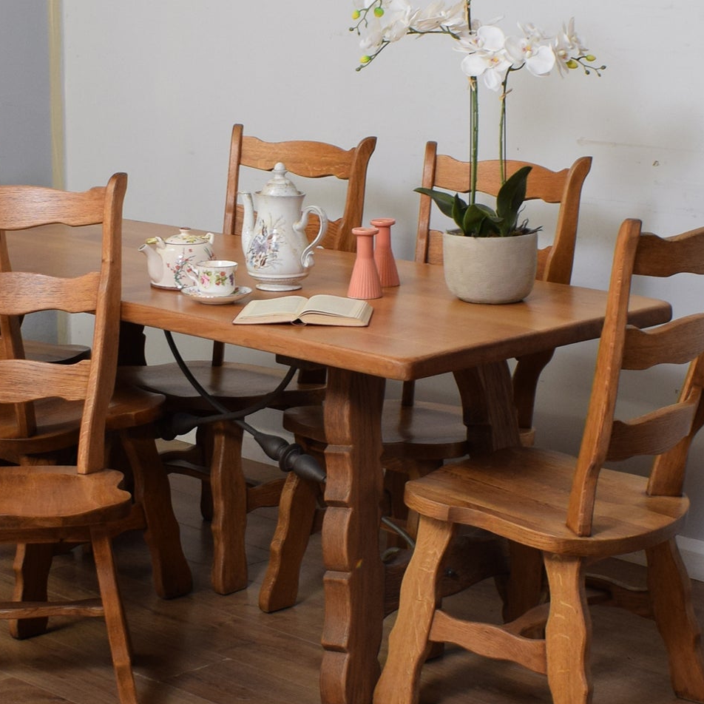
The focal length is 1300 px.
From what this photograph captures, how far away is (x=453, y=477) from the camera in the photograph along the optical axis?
93.4 inches

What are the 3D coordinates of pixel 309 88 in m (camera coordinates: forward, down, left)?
(3.79, -0.77, 0.12)

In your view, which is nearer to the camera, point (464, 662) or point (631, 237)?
point (631, 237)

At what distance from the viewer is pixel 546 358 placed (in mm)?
2977

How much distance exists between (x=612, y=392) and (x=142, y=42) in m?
2.61

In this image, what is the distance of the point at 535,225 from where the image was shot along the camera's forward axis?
11.2ft

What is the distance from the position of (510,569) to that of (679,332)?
2.55 feet

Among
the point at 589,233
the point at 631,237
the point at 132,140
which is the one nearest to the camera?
the point at 631,237

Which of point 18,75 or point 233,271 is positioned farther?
point 18,75

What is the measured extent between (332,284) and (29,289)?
69 centimetres

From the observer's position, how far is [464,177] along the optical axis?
123 inches

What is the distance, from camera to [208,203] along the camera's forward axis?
4088 millimetres

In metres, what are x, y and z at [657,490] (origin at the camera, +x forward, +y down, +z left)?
(2.37, 0.25, -0.55)

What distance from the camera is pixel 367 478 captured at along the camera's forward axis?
234 centimetres

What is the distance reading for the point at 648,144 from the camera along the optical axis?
3.15 metres

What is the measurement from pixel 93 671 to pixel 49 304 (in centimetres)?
77

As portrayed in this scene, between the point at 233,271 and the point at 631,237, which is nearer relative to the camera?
the point at 631,237

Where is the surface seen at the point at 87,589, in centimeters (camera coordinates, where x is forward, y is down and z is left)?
(297, 55, 61)

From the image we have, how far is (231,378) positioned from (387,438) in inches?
23.2

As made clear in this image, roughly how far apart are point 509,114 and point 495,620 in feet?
4.29

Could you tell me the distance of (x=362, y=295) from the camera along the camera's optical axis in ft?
8.27

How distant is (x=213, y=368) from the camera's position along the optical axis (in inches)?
129

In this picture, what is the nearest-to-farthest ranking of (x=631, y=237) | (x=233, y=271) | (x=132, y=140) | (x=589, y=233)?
(x=631, y=237) → (x=233, y=271) → (x=589, y=233) → (x=132, y=140)
